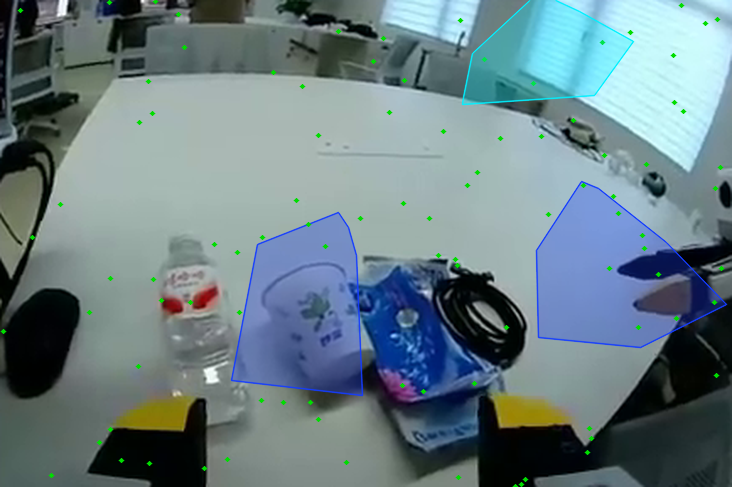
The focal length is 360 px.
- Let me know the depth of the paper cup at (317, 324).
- 0.244 m.
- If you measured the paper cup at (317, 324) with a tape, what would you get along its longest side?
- 0.092 m.
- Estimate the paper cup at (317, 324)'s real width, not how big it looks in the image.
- 0.057 m.
